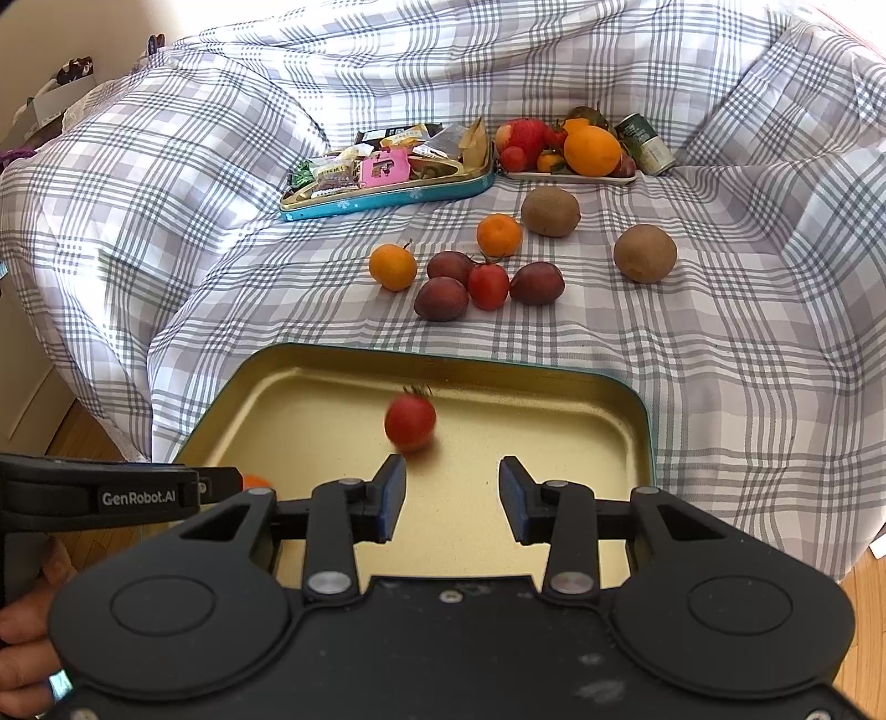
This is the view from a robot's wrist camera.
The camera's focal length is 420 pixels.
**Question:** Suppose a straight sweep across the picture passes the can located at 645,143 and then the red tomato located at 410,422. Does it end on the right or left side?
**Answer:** left

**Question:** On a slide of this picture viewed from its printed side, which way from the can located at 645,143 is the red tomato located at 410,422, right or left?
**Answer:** left

